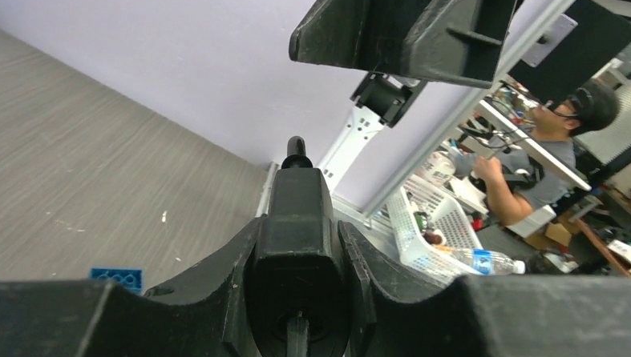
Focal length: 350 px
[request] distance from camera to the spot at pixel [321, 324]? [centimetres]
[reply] 10 cm
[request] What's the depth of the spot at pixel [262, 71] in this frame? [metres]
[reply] 0.77 m
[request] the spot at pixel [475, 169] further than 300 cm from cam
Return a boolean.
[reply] false
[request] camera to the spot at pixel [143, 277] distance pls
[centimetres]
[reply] 50 cm
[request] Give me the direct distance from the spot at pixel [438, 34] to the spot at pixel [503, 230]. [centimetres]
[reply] 422 cm
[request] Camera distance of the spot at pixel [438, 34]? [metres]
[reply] 0.16 m
